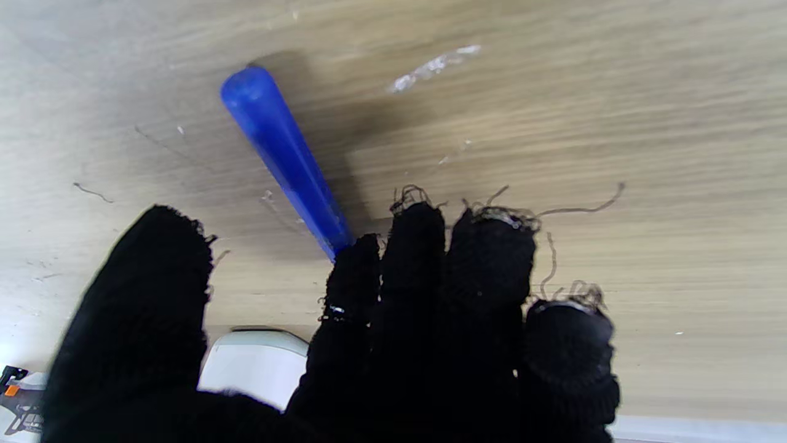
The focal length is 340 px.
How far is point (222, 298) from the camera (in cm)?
23.5
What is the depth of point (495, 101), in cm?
8.8
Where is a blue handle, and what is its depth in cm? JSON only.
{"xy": [253, 99], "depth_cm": 8.2}
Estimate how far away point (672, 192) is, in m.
0.108
